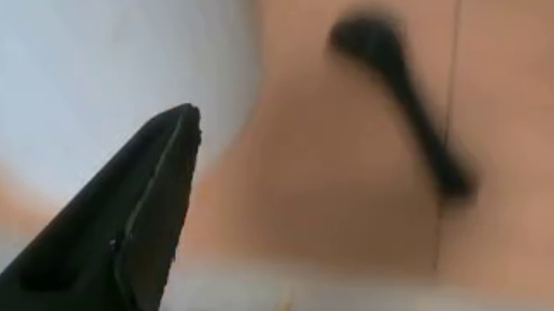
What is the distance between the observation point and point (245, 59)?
0.303 meters

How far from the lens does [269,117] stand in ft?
1.065

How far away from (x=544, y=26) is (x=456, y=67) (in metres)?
0.074

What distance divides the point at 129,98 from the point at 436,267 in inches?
6.37

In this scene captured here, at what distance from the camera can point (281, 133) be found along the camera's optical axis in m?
0.320

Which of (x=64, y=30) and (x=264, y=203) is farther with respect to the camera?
(x=264, y=203)

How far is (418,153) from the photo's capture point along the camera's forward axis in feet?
0.990

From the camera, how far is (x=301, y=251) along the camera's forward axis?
11.13 inches

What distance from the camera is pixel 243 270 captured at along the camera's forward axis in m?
0.288

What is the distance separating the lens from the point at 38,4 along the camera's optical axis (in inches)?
7.87

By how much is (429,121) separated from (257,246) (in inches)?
4.49

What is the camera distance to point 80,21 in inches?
8.32

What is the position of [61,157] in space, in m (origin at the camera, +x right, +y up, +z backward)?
(-0.096, 0.000, -0.277)

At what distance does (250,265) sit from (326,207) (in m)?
0.048

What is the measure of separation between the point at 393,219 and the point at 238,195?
0.270 ft

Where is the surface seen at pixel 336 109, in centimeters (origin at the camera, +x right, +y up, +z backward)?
(3.5, 2.7, -32.3)

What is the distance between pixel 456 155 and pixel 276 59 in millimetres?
123

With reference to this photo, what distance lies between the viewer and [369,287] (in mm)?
272

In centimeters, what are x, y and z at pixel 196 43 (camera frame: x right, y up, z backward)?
(-3.4, 4.9, -25.5)

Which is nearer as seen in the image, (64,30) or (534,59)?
(64,30)
